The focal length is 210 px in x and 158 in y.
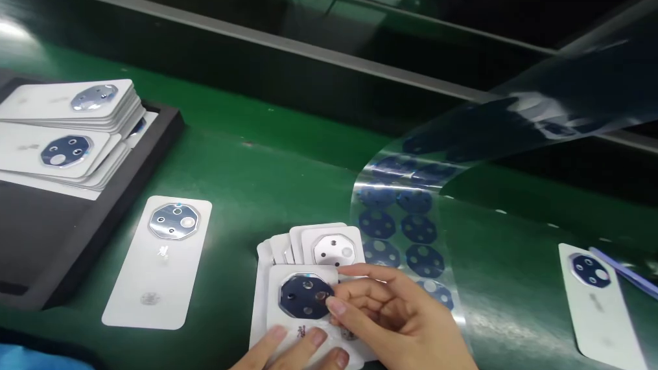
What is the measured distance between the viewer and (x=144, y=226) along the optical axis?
0.543 ft

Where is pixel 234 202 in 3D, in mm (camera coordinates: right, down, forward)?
(-107, 26, 225)

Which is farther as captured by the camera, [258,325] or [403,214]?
[403,214]

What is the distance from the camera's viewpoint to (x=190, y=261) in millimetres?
174

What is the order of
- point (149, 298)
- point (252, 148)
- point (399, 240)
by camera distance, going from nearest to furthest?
1. point (149, 298)
2. point (252, 148)
3. point (399, 240)

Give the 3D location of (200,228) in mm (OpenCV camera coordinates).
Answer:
(-135, 63, 192)

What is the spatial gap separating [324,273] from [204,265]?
0.126 metres

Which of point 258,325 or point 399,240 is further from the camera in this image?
point 399,240

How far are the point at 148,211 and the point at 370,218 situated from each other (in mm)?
271

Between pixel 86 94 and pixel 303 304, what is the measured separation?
36.5 centimetres

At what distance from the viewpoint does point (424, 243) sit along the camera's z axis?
1.040 feet

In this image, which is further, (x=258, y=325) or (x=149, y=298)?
(x=258, y=325)

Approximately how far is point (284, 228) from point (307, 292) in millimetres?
86

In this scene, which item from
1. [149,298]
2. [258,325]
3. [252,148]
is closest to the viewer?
[149,298]

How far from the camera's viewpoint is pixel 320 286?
0.200 metres

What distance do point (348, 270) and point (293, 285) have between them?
55mm

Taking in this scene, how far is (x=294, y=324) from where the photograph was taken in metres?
0.188

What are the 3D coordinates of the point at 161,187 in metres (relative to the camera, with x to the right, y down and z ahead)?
(-0.190, 0.001, 0.193)

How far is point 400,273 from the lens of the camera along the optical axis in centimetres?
20.9

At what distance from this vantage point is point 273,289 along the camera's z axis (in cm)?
18.7

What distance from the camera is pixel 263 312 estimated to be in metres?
0.181

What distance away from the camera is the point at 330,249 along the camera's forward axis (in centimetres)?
23.4

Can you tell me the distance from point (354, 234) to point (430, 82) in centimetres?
44.6
